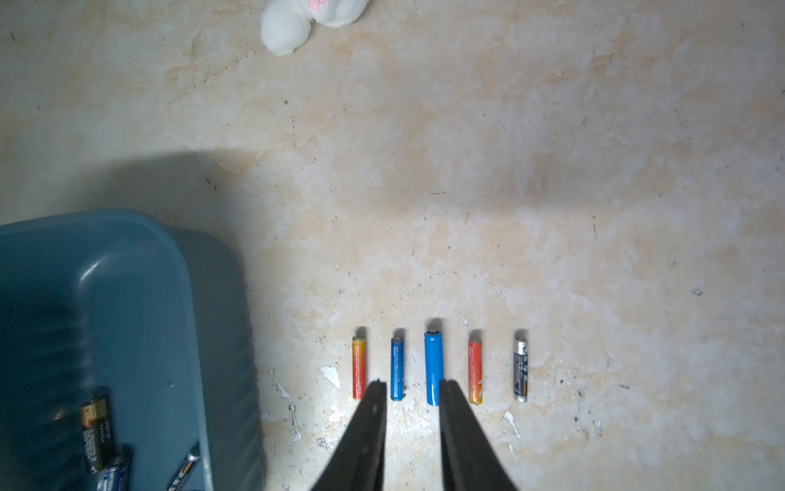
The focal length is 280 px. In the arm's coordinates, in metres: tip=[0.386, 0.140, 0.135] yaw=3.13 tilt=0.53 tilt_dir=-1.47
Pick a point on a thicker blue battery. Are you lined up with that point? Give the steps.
Thicker blue battery: pixel (434, 359)
Where the gripper would land: (410, 320)
Error right in the image ≈ 0.018 m
Error up in the image ≈ -0.023 m
Image right, in the arm's axes = (cos(yaw), sin(yaw)) = (cos(3.13), sin(3.13)) = (-1.000, 0.012)
Image up, in the arm's axes = (-sin(yaw), cos(yaw)) = (-0.012, -1.000)
Move = error right · image right + error up · image up = 0.018 · (-1.000, 0.012) + (-0.023) · (-0.012, -1.000) = (-0.018, 0.023) m
New position = tip + move = (0.386, 0.140) + (-0.018, 0.023) = (0.368, 0.163) m
Length of the move = √((-0.018)² + 0.023²) = 0.029 m
Lined up (within 0.02 m)? 0.029 ≥ 0.02, so no
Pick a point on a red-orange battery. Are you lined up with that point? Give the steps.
Red-orange battery: pixel (475, 345)
Where the gripper would land: (410, 320)
Error right in the image ≈ 0.049 m
Error up in the image ≈ -0.013 m
Image right, in the arm's axes = (cos(yaw), sin(yaw)) = (cos(3.13), sin(3.13)) = (-1.000, 0.012)
Image up, in the arm's axes = (-sin(yaw), cos(yaw)) = (-0.012, -1.000)
Move = error right · image right + error up · image up = 0.049 · (-1.000, 0.012) + (-0.013) · (-0.012, -1.000) = (-0.049, 0.014) m
New position = tip + move = (0.386, 0.140) + (-0.049, 0.014) = (0.337, 0.154) m
Length of the move = √((-0.049)² + 0.014²) = 0.051 m
Lined up (within 0.02 m)? 0.051 ≥ 0.02, so no
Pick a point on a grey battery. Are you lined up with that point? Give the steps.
Grey battery: pixel (519, 353)
Where the gripper would land: (410, 320)
Error right in the image ≈ 0.081 m
Error up in the image ≈ -0.019 m
Image right, in the arm's axes = (cos(yaw), sin(yaw)) = (cos(3.13), sin(3.13)) = (-1.000, 0.012)
Image up, in the arm's axes = (-sin(yaw), cos(yaw)) = (-0.012, -1.000)
Move = error right · image right + error up · image up = 0.081 · (-1.000, 0.012) + (-0.019) · (-0.012, -1.000) = (-0.081, 0.020) m
New position = tip + move = (0.386, 0.140) + (-0.081, 0.020) = (0.305, 0.160) m
Length of the move = √((-0.081)² + 0.020²) = 0.083 m
Lined up (within 0.02 m)? 0.083 ≥ 0.02, so no
